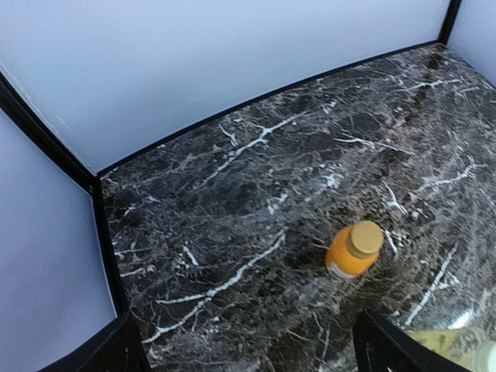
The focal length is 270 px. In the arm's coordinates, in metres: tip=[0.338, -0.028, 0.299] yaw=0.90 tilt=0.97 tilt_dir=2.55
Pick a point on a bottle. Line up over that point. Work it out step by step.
Bottle: at (353, 251)
Where the gripper would land: (269, 330)
Error right in the image ≈ 0.100 m
Error up in the image ≈ 0.078 m
Image right, in the arm's axes = (cos(yaw), sin(yaw)) = (cos(0.90), sin(0.90)) = (0.622, 0.783)
Image up, in the arm's axes = (-sin(yaw), cos(yaw)) = (-0.783, 0.622)
Move = error right · image right + error up · image up = 0.100 · (0.622, 0.783) + 0.078 · (-0.783, 0.622) = (0.001, 0.127) m
New position = tip + move = (0.338, -0.028) + (0.001, 0.127) = (0.339, 0.099) m
Distance to move = √(0.001² + 0.127²) = 0.127 m
Lined up before moving (within 0.02 m)? 0.127 ≥ 0.02, so no
